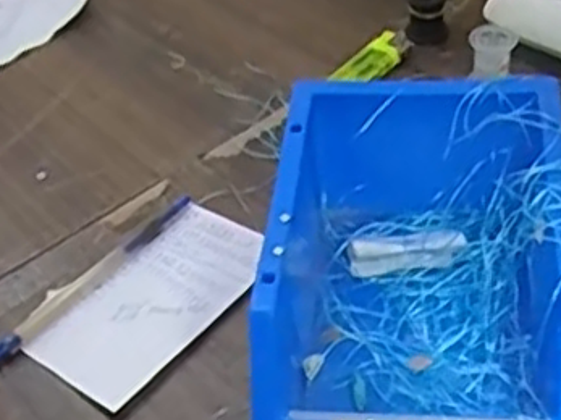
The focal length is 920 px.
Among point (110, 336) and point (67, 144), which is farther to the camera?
point (67, 144)

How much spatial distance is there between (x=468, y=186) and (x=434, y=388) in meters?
0.11

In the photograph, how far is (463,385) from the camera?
384 millimetres

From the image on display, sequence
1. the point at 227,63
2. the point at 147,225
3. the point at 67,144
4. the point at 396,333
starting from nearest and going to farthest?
the point at 396,333
the point at 147,225
the point at 67,144
the point at 227,63

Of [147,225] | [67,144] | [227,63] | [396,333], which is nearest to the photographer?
[396,333]

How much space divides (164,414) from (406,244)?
13.9 cm

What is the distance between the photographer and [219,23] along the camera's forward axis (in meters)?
0.65

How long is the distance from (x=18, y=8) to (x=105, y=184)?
0.23 m

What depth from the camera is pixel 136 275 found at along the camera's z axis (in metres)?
0.47

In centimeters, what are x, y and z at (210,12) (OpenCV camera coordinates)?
(-5.0, -14.2, 66.5)

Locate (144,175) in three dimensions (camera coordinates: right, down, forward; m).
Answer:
(-0.078, -0.020, 0.528)

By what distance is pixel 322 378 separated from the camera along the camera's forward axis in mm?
403

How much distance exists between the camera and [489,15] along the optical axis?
0.56 meters

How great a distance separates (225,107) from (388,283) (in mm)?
193

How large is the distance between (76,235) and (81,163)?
6.2 cm

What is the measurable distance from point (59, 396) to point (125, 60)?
0.28m

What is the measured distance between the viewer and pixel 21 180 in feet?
1.78

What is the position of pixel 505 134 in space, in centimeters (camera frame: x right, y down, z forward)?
(10.3, -3.4, 42.3)

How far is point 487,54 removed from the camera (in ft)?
1.75

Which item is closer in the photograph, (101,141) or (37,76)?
(101,141)

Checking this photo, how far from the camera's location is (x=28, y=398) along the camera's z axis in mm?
419

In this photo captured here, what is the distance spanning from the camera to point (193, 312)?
44.4 cm
